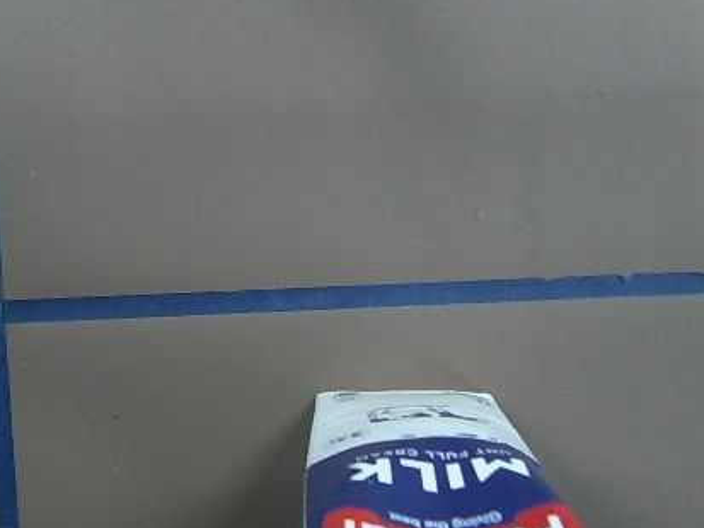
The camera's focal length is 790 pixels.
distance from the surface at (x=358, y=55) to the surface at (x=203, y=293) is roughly one hundred nineteen millimetres
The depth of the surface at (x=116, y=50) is three hundred twenty-eight millimetres.
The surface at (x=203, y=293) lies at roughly three hundred thirty-three millimetres from the camera.
